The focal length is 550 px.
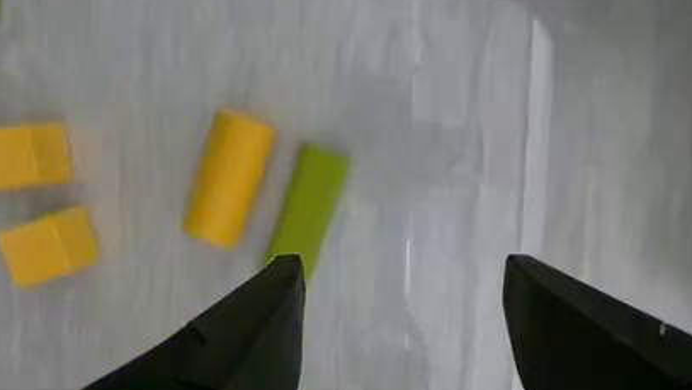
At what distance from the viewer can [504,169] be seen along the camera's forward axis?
277 mm

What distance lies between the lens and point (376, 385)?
298mm

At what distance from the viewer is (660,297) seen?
28.3 centimetres

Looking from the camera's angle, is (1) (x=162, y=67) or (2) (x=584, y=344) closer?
(2) (x=584, y=344)

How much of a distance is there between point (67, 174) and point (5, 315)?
0.305 feet

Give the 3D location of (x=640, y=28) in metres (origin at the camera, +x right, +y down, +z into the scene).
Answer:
(0.141, -0.080, 0.264)

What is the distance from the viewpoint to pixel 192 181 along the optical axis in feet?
0.940

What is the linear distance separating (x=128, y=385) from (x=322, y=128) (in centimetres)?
22.5

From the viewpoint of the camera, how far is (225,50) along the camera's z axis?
0.903 feet

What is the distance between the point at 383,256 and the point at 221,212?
0.283ft

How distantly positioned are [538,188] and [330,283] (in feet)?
0.382

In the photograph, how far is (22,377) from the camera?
1.016ft

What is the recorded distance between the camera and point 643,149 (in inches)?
10.71

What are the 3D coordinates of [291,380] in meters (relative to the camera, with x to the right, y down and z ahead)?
(-0.010, 0.033, 0.099)

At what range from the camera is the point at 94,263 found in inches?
11.67
